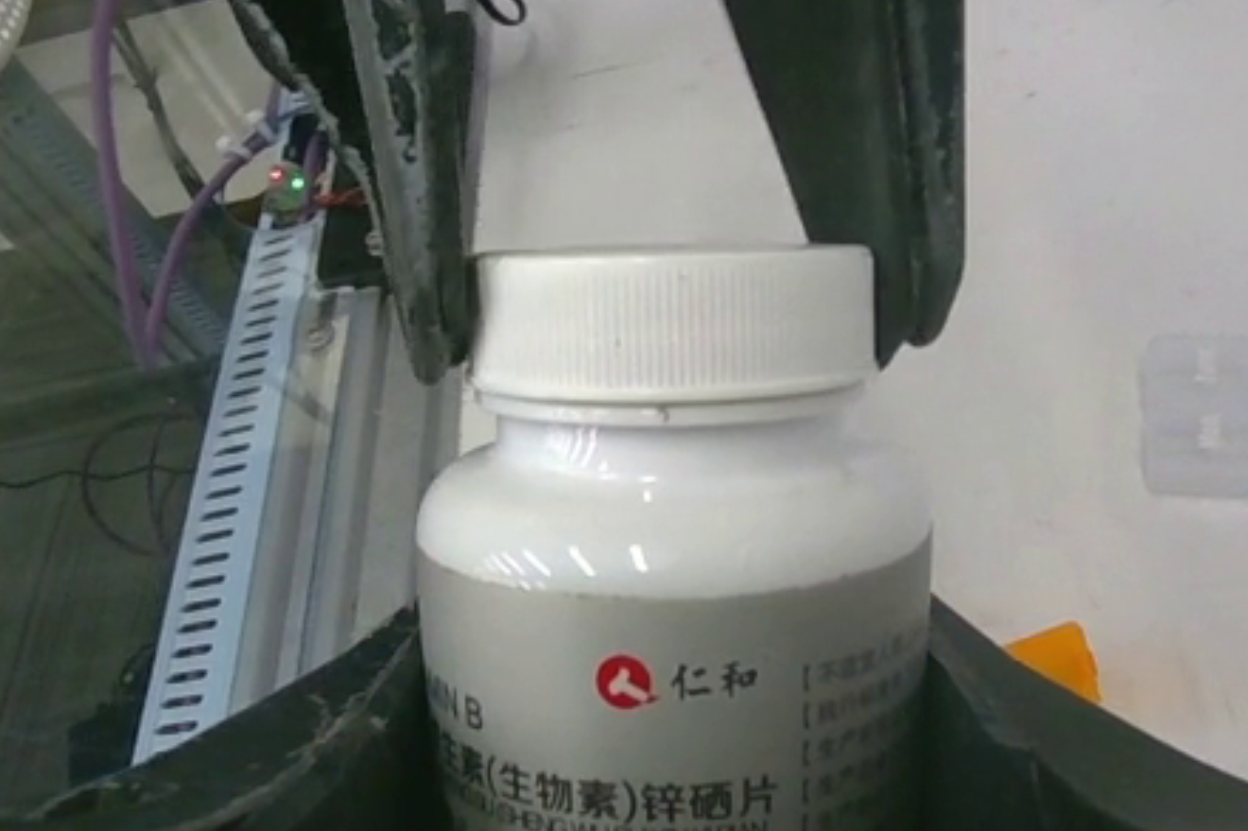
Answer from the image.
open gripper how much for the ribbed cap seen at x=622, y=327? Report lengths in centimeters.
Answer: 1.3cm.
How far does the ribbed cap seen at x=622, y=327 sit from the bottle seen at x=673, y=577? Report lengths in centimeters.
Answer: 2.1cm.
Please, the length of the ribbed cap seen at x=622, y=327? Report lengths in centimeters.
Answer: 3.6cm.
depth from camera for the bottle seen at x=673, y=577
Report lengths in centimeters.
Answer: 8.9cm.
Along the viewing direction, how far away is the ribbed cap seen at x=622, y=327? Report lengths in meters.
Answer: 0.091m.
